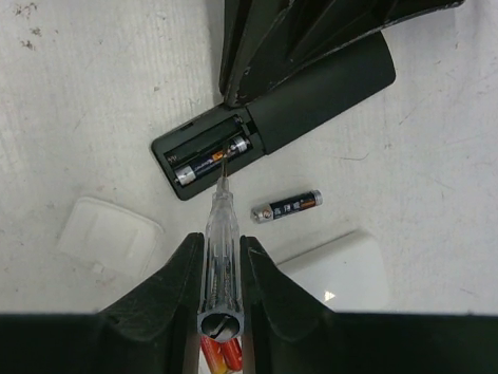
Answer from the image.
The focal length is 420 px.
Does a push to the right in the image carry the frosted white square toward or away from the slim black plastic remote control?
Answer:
Toward.
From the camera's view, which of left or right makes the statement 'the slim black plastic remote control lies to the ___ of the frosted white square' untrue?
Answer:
Left.
